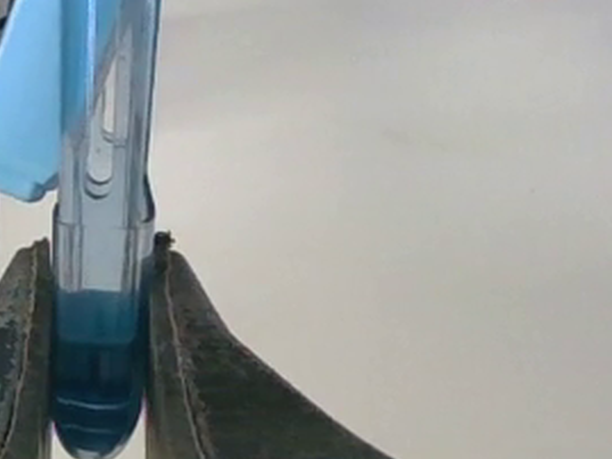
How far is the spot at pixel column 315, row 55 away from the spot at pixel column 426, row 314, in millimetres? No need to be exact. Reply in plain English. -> The distance from the spot at pixel column 315, row 55 to the spot at pixel column 426, row 314 is 187 mm.
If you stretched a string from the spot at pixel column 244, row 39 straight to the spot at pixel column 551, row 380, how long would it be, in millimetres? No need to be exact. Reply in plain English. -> Between the spot at pixel column 244, row 39 and the spot at pixel column 551, row 380, the distance is 272 mm.
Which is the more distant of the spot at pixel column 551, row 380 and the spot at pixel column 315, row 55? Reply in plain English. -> Comparing how far the spot at pixel column 551, row 380 and the spot at pixel column 315, row 55 are from the camera, the farther is the spot at pixel column 315, row 55.
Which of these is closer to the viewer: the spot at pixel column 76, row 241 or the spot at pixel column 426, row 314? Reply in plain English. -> Of the spot at pixel column 426, row 314 and the spot at pixel column 76, row 241, the one nearer the lens is the spot at pixel column 76, row 241.
